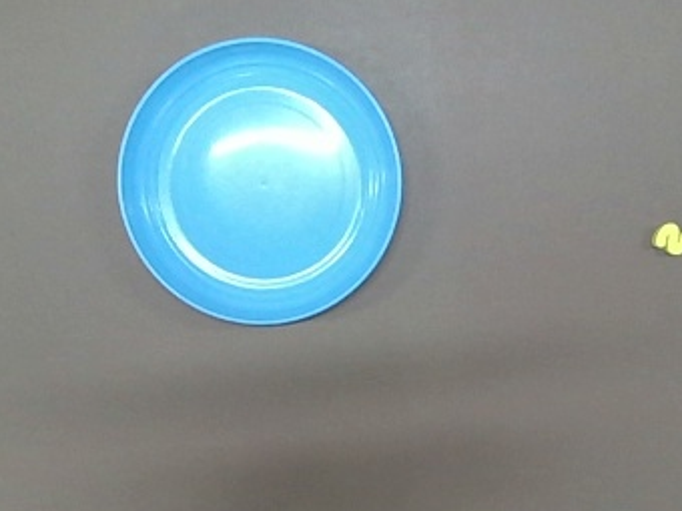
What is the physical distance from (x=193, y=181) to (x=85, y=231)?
89mm

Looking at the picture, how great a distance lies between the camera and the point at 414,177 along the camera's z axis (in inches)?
22.43

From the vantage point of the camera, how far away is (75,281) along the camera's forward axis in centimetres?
57.6

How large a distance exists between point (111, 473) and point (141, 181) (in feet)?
0.74

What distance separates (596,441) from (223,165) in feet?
1.14

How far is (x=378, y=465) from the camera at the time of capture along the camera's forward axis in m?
0.58

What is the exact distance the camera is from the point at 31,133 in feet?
1.87

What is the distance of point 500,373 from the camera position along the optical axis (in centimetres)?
57.9

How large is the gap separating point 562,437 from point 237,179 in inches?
12.25

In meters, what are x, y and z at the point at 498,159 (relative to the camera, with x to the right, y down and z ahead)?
(0.114, -0.069, 0.568)

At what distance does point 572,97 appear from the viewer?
56.5 centimetres

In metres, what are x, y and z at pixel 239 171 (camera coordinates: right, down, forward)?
(-0.072, -0.059, 0.564)

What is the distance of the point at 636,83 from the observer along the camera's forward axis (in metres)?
0.56

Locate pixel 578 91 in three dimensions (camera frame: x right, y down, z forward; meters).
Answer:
(0.171, -0.117, 0.565)

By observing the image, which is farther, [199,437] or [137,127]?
[199,437]

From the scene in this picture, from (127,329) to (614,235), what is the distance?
1.205 ft

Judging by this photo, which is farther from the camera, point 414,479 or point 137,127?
point 414,479

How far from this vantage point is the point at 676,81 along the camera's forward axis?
0.56 meters

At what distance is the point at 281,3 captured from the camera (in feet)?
1.84

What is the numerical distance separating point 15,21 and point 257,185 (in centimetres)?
20.6
